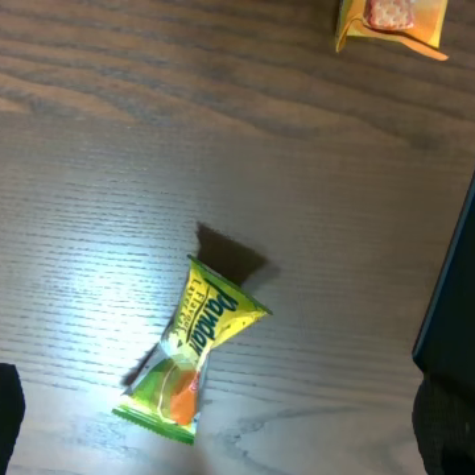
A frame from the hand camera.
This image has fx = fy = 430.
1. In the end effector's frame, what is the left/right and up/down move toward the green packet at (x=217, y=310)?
right: 1 millimeter, down: 68 millimeters
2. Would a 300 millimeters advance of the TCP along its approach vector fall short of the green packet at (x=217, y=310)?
no
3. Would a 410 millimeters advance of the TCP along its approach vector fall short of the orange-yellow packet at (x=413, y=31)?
no
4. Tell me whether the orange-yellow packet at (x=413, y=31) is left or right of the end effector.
right
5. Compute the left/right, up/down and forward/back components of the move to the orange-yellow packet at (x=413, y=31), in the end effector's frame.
right: 99 millimeters, up: 72 millimeters, forward: 165 millimeters
